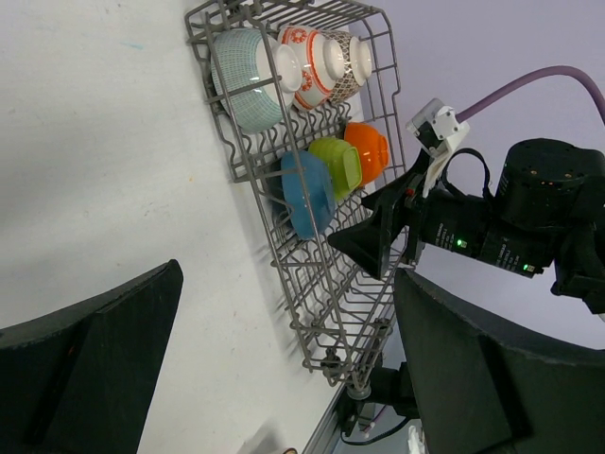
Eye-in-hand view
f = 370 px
1. Across the image, toward the green bowl @ (338, 155), which way does the teal bowl @ (242, 57) need to go? Left or right?
right
2. How should the gripper move laterally to line up with the blue bowl @ (316, 174): to the right or to the left?
right
3. In the wrist camera image, which vertical direction is the orange-and-white bowl @ (319, 54) from the green bowl @ (338, 155)? Reply with down or up.
up
